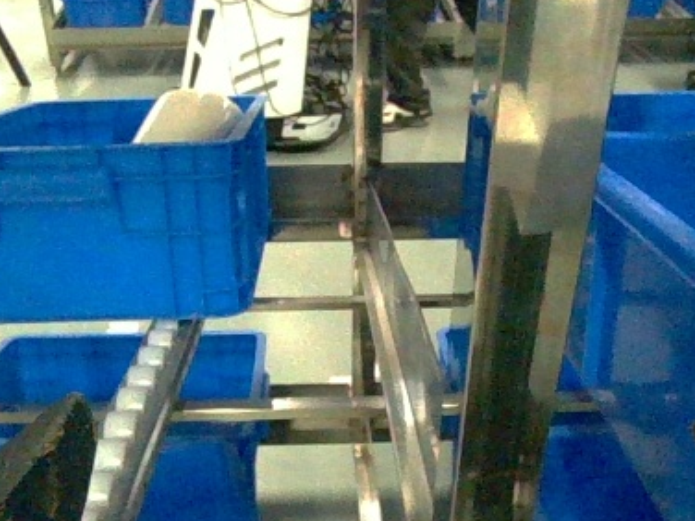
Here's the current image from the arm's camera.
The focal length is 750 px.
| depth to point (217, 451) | 919 millimeters |
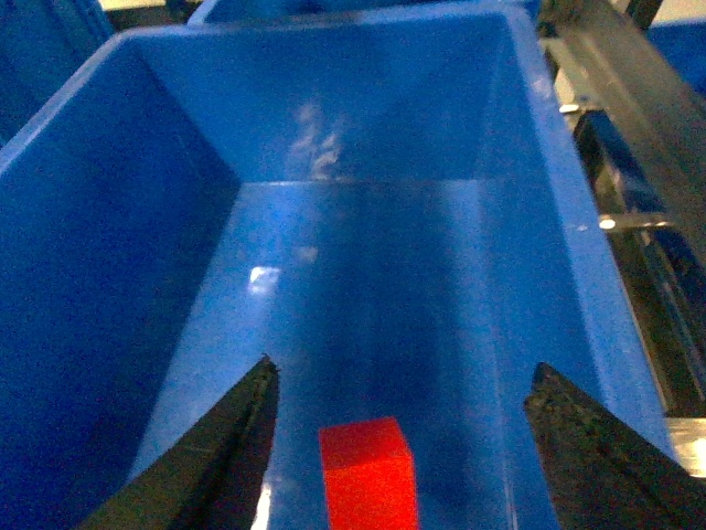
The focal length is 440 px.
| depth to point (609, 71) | 622 millimeters |
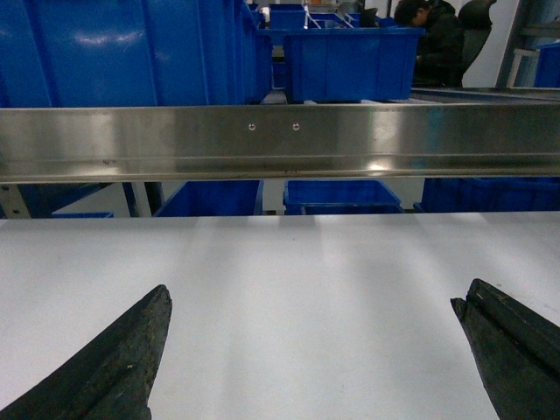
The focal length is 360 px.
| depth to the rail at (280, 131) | 461 millimeters |
